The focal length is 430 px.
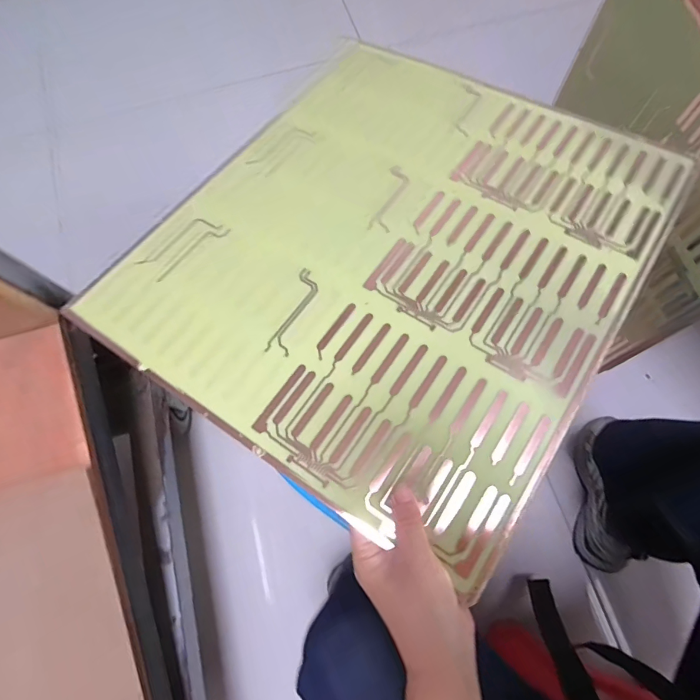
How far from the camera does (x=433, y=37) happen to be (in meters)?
1.56

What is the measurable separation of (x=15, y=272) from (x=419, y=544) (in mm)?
456

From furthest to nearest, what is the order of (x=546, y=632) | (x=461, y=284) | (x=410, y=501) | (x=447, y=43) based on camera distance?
1. (x=447, y=43)
2. (x=546, y=632)
3. (x=461, y=284)
4. (x=410, y=501)

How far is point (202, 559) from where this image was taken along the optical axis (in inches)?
29.86

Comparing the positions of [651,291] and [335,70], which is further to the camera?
[651,291]

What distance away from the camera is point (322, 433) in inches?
13.74

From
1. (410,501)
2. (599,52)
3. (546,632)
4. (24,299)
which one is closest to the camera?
(410,501)

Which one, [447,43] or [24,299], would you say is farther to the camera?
[447,43]

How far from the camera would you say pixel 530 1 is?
135.4 centimetres

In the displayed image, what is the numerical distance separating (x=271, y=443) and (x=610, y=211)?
0.38m

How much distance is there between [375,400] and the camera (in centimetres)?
35.3

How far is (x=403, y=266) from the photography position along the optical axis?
405mm

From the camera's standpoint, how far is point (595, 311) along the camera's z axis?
364mm

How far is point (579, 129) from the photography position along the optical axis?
18.14 inches

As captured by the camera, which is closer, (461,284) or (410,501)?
(410,501)

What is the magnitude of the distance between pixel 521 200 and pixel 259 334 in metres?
0.29

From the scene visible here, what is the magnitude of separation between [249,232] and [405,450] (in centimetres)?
26.5

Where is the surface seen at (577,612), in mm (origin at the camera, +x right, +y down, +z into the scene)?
(386, 445, 694)

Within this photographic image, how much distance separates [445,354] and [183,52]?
171.0cm

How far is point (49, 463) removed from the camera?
1.529 ft

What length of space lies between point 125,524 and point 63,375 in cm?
17.7

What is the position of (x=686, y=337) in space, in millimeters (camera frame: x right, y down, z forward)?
(614, -23, 742)

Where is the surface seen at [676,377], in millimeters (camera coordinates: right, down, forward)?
(629, 53, 785)
